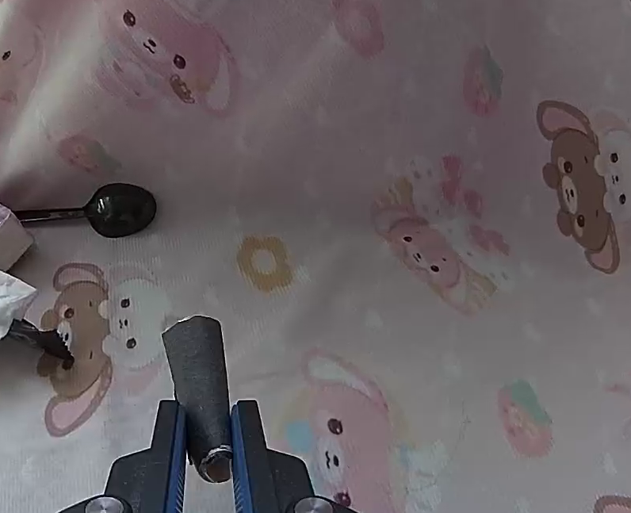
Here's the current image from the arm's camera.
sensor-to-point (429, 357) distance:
18.8 cm
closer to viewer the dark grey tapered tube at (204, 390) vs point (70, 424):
The dark grey tapered tube at (204, 390)
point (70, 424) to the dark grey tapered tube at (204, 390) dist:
8.4 cm
